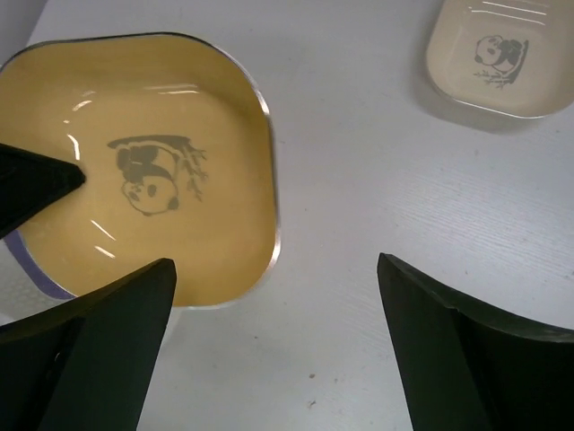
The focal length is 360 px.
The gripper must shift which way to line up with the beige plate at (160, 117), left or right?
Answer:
left
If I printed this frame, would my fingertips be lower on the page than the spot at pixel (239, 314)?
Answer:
no
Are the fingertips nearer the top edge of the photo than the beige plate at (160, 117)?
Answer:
no
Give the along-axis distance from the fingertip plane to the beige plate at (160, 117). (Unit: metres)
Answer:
0.089
